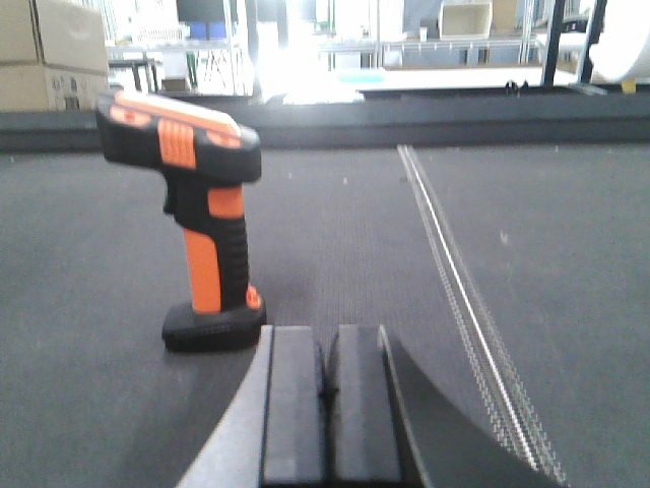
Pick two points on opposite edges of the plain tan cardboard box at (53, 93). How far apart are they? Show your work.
True size ≈ 8.0 cm
Edge pixels: (53, 68), (53, 110)
Size in the image = 110 - 68 = 42 px
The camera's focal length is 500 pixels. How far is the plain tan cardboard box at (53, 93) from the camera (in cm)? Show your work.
Depth = focal length · true size / size in the image = 500 · 8.0 / 42 = 95.2 cm
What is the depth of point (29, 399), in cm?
33.1
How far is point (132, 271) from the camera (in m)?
0.497
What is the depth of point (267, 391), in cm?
9.3
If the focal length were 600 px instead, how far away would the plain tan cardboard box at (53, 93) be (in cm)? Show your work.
Depth = focal length · true size / size in the image = 600 · 8.0 / 42 = 114.3 cm
